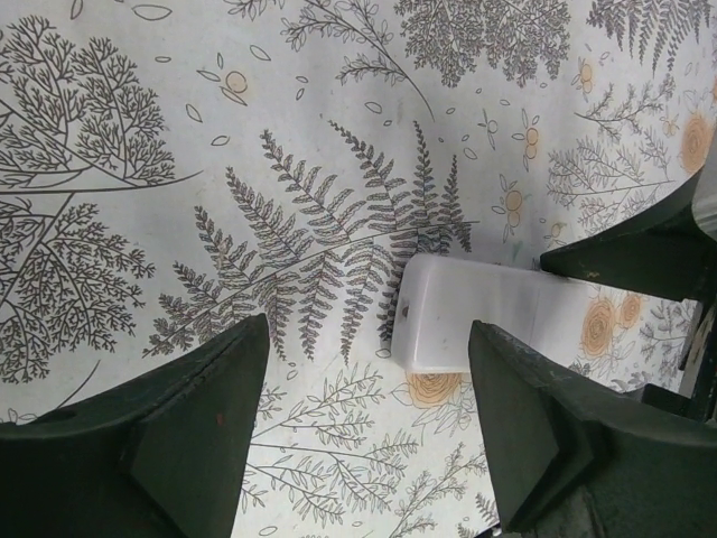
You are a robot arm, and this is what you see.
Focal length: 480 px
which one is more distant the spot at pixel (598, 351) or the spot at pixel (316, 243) the spot at pixel (598, 351)
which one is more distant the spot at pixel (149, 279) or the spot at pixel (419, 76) the spot at pixel (419, 76)
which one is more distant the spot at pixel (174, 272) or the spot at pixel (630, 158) the spot at pixel (630, 158)
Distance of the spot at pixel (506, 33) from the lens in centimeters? 23.8 cm
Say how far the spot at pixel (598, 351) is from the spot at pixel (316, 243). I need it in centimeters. 23.4 cm
